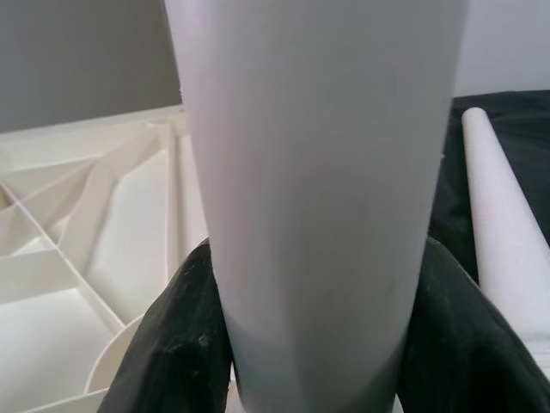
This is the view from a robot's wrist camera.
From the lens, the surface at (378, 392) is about 6cm away.
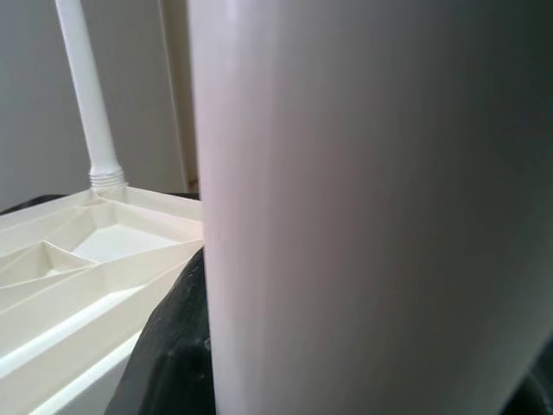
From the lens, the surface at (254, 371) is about 7cm away.
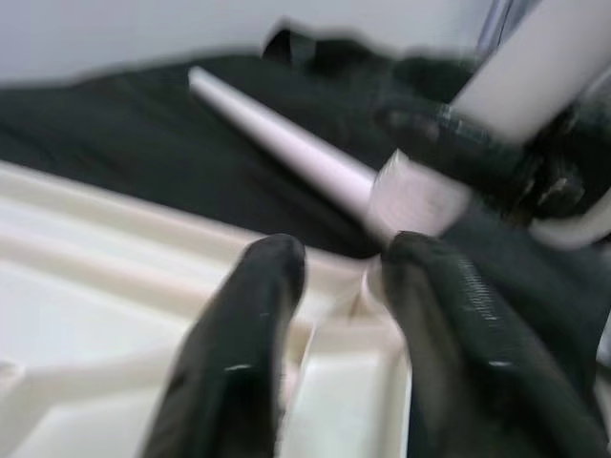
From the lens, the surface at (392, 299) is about 9cm away.
